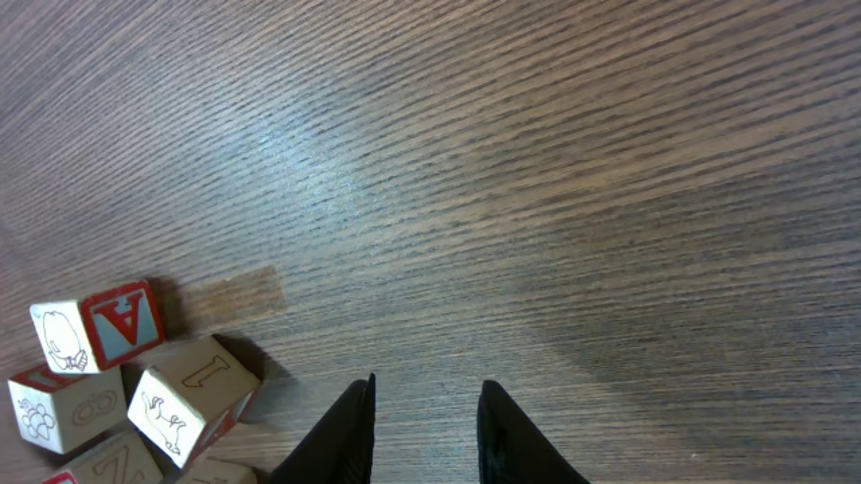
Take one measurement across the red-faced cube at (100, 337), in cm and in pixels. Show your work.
True size ≈ 2.9 cm
Opposite edges: (91, 296), (107, 369)
Apparent size = √((107 − 91)² + (369 − 296)²) = 75 px
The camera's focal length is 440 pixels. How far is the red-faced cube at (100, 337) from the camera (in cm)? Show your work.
Distance = focal length × true size / apparent size = 440 × 2.9 / 75 = 17.0 cm
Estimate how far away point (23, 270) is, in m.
0.22
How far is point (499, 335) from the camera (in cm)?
13.5
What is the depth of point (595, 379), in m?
0.13
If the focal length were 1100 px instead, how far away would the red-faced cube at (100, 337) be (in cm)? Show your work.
Distance = focal length × true size / apparent size = 1100 × 2.9 / 75 = 42.5 cm
